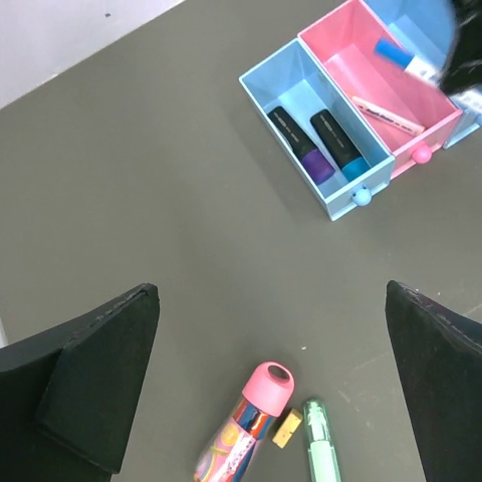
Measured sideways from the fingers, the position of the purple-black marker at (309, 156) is 1.7 in to the right.
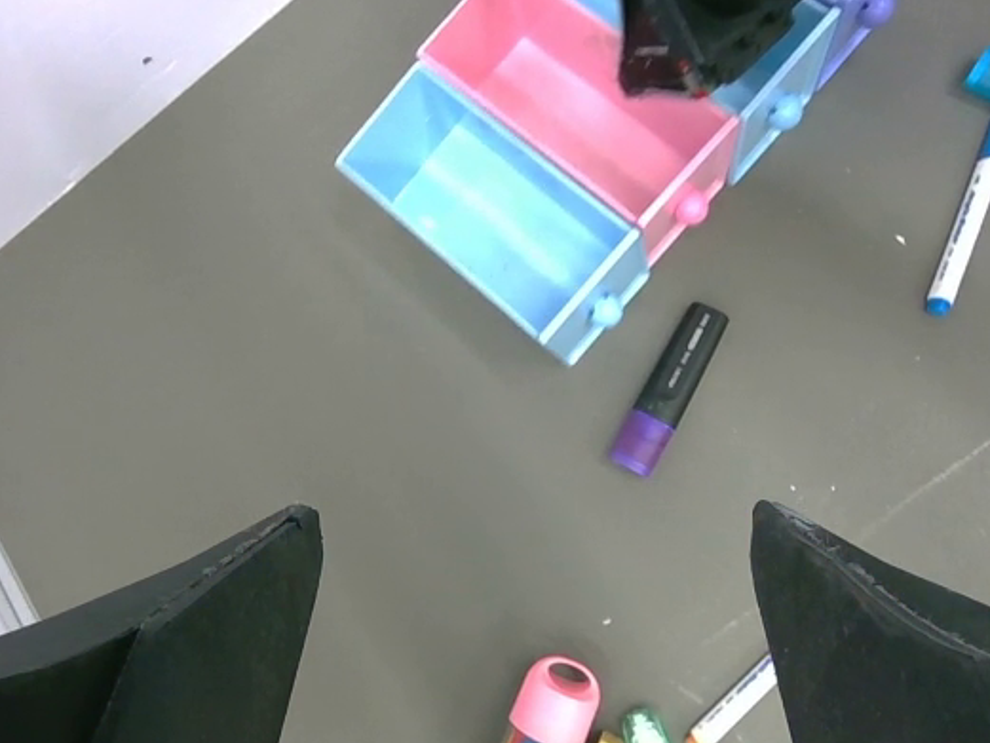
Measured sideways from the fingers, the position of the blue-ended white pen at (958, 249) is 9.3 in to the right.
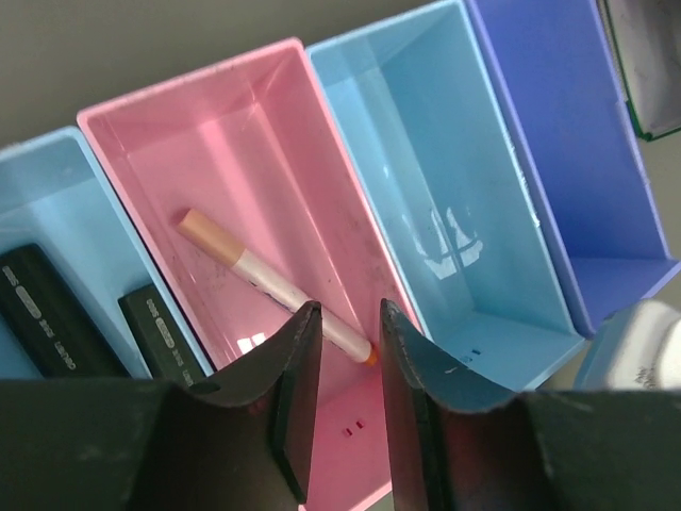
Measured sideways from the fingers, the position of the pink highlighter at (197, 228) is 2.7 in to the left.
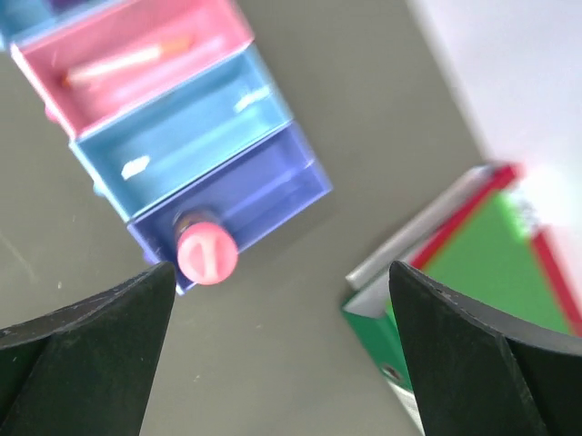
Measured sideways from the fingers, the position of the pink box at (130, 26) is 5.5 in to the left.
